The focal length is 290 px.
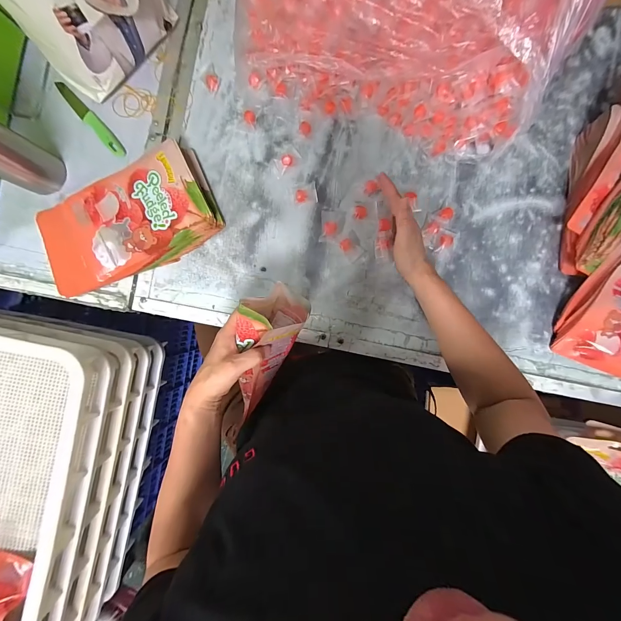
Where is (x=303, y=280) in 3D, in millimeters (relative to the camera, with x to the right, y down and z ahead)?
(-12, -55, 516)

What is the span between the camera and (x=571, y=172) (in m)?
0.486

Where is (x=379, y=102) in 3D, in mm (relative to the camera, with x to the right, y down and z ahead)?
(118, -360, 490)

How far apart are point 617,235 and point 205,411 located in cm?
63.7

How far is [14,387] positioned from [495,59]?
0.947 meters

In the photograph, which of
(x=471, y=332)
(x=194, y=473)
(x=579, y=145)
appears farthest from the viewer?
(x=579, y=145)

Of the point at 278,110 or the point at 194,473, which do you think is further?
the point at 278,110

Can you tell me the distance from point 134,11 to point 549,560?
2.883 ft

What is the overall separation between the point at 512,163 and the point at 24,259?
89.2 centimetres

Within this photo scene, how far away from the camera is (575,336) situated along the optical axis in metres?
0.465

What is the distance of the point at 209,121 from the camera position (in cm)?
52.1

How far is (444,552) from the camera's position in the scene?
38.8cm

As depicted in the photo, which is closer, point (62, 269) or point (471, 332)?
point (471, 332)

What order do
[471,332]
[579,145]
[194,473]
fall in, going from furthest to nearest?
[579,145] > [471,332] > [194,473]

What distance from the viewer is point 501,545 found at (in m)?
0.348

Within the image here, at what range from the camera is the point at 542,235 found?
49.6cm

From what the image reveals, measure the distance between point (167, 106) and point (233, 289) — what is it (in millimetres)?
356

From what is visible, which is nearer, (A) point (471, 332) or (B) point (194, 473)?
(B) point (194, 473)

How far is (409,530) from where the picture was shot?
41.6 centimetres

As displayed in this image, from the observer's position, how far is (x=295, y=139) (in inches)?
20.19

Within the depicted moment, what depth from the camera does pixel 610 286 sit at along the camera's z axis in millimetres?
432

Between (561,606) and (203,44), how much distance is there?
36.40 inches

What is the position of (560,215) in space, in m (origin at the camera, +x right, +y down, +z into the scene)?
(0.433, -0.166, 0.496)
